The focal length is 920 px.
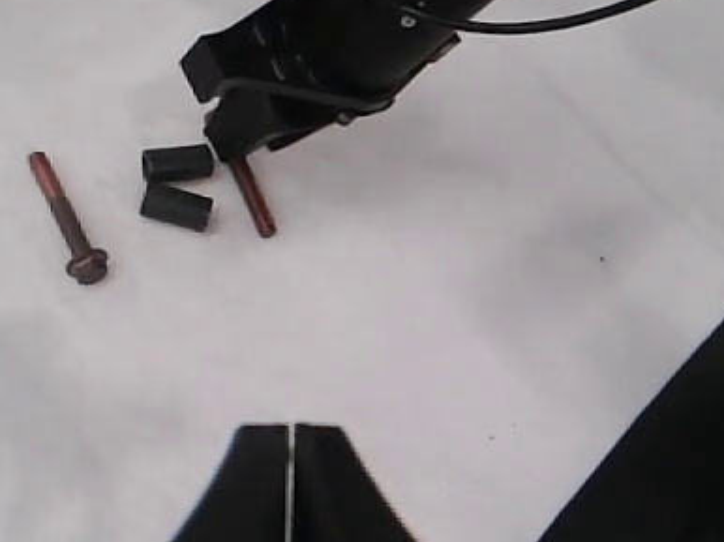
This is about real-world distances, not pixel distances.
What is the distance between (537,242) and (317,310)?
13.6 centimetres

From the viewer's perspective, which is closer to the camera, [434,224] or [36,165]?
[36,165]

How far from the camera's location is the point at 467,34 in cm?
57.1

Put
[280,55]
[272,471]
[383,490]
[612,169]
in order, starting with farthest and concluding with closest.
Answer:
[612,169] > [383,490] > [280,55] > [272,471]

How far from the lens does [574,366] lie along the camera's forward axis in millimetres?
491

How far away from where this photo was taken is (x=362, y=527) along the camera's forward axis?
90 millimetres

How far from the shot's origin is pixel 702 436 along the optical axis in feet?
1.62

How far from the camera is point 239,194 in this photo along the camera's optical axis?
1.550 ft

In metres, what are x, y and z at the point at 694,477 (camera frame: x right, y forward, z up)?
(0.164, 0.482, -0.102)

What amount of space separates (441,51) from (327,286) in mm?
136

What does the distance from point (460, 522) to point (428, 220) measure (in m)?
0.16

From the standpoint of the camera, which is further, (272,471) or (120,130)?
(120,130)

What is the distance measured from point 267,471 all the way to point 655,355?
0.44m

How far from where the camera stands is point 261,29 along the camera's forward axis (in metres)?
0.37

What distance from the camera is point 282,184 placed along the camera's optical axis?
19.02 inches

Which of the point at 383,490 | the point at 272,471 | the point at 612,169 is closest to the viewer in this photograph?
the point at 272,471

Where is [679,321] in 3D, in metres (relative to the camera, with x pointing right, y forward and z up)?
(0.172, 0.525, -0.027)

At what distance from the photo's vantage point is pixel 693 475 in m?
0.48

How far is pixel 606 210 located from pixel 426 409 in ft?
0.57

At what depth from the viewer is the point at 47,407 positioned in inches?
15.63

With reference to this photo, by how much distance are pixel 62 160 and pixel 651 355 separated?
12.71 inches

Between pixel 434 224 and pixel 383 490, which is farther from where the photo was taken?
pixel 434 224

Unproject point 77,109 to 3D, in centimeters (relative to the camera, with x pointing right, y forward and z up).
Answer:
(-14.6, 46.4, 8.3)
